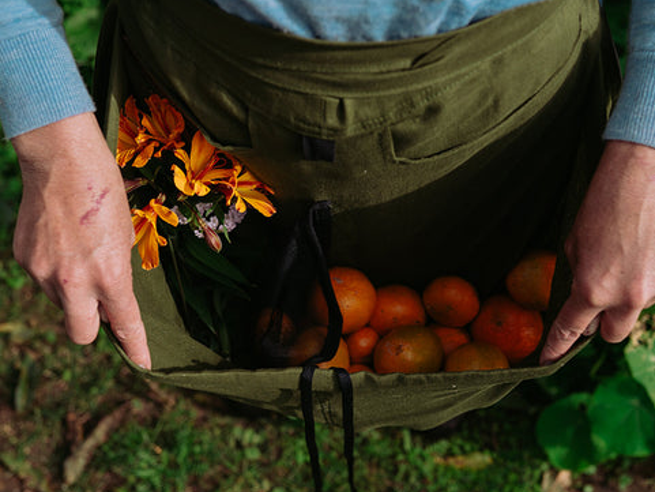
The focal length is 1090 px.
The olive green apron near (x=373, y=165) appears at a camera distance of 81 centimetres.
The photo places the surface at (x=631, y=267) at a depth of 73 centimetres.
From the look of it, the surface at (x=610, y=278) is 74 centimetres from the camera.
From the surface at (x=253, y=112) to the olive green apron near (x=373, y=165) it is 10 centimetres.
Looking through the camera, the surface at (x=456, y=134) is about 81 centimetres away.
The surface at (x=253, y=112) is at a depth of 77 centimetres.
The actual distance between the surface at (x=631, y=267) and the surface at (x=456, y=134) is close to 16 centimetres.
